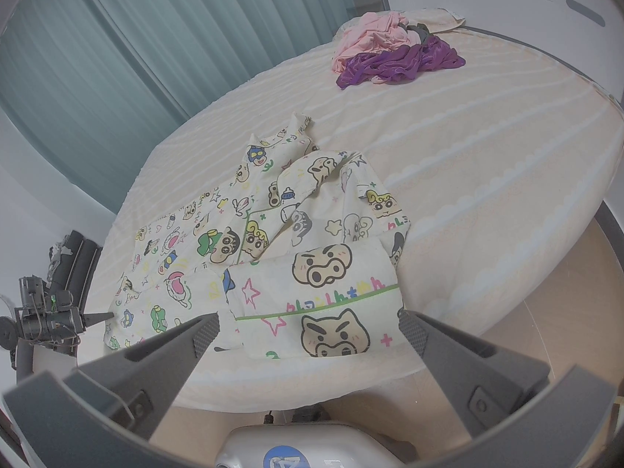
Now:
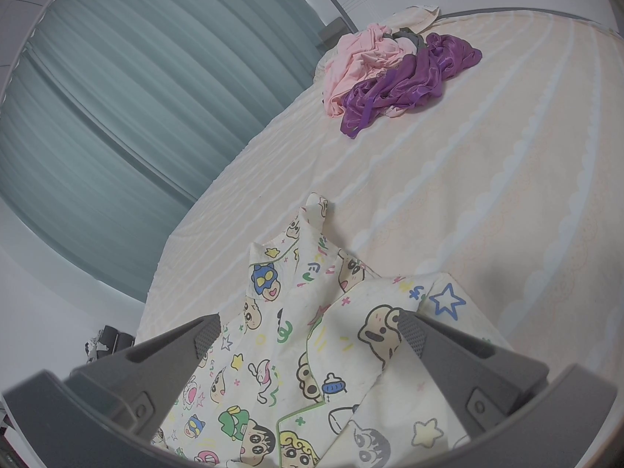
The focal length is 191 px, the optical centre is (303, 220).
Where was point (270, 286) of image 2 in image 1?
[260, 158]
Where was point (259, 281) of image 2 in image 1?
[253, 154]
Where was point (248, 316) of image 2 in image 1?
[240, 173]
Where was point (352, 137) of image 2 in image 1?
[342, 88]
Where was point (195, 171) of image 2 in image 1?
[196, 91]
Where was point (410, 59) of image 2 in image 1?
[404, 48]
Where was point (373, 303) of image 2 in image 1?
[319, 156]
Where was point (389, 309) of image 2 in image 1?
[326, 159]
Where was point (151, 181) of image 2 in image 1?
[150, 90]
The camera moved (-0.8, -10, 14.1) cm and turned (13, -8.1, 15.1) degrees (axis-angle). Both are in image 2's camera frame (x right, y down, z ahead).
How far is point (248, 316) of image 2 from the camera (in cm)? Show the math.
Same point in image 1: (240, 173)
Lens distortion: too large to triangulate
Depth ≈ 21.8 cm
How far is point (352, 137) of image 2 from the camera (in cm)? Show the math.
Same point in image 1: (342, 88)
Lens distortion: too large to triangulate
Depth ≈ 33.6 cm
